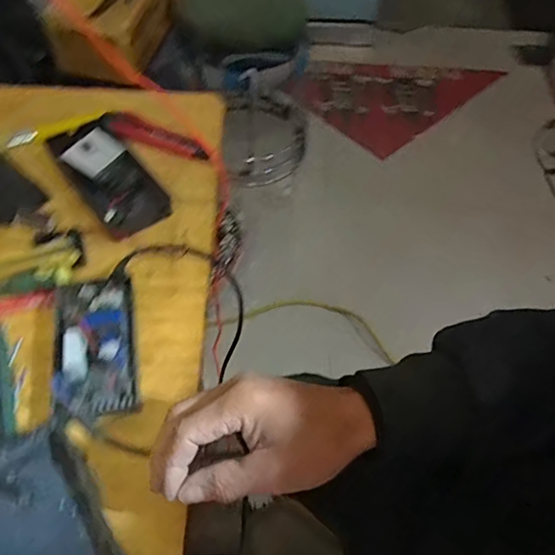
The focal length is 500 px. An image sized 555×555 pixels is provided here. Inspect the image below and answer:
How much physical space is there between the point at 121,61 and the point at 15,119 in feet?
1.996

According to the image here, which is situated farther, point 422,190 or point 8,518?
point 422,190

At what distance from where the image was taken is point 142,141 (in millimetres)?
619

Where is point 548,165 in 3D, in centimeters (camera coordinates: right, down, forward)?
(78.6, -32.3, 145.2)

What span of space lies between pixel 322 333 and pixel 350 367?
0.298 feet

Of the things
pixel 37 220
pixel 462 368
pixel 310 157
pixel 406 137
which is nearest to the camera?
pixel 462 368

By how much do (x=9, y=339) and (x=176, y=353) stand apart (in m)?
0.155

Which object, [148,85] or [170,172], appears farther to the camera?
[148,85]

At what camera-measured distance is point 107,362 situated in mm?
420

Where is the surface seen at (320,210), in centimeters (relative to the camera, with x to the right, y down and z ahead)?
(12.3, -19.0, 143.3)

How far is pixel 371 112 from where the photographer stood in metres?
1.546

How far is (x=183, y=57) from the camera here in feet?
3.766

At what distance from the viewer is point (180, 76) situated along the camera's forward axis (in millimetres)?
1192

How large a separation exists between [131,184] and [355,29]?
4.756 feet

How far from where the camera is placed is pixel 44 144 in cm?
59.1

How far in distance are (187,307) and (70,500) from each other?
7.66 inches

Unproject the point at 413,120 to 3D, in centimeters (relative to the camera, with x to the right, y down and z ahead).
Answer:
(42.0, -48.2, 154.3)

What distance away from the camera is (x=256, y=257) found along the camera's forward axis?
1.199 m

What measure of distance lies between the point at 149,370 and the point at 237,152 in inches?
36.37

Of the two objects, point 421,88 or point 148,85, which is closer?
point 148,85

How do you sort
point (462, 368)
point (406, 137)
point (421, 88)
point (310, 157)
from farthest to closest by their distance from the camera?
point (421, 88) → point (406, 137) → point (310, 157) → point (462, 368)

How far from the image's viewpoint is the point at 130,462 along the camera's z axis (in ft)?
1.342

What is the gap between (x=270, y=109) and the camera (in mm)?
1463
